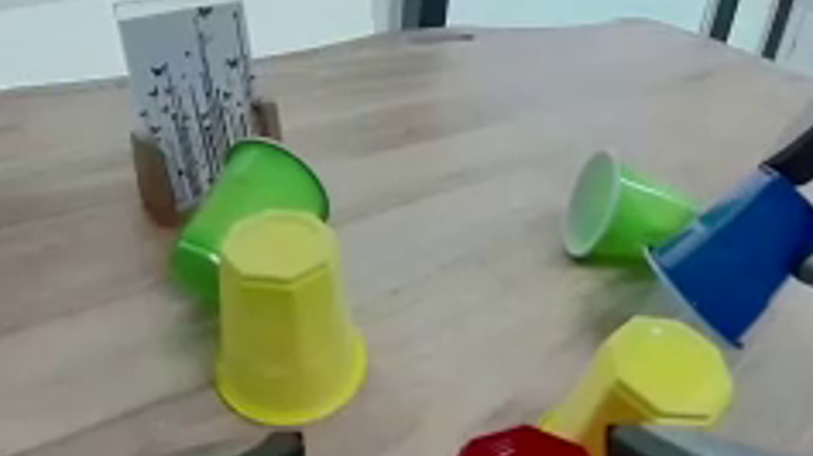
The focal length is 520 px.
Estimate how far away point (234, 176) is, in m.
0.275
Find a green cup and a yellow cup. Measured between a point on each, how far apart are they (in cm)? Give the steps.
Green cup: pixel (265, 180), depth ≈ 27.6 cm
Yellow cup: pixel (286, 354), depth ≈ 20.2 cm
Gap in the image plane ≈ 7.8 cm
Depth gap = 27.6 - 20.2 = 7.4 cm
Distance = sqrt(gap in the image plane^2 + depth gap^2) = sqrt(7.8^2 + 7.4^2) = 10.8 cm
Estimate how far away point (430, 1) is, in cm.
105.8
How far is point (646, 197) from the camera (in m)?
0.310
